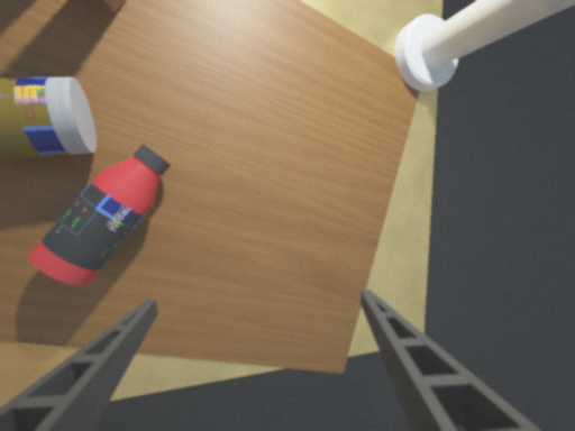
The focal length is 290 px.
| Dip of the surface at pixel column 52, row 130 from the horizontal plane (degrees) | 33° |
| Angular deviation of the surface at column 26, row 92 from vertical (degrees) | 67° |
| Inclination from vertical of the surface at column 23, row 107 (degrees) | 89° |
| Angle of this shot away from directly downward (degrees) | 21° |
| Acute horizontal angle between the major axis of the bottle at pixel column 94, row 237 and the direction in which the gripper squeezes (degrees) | 50° |
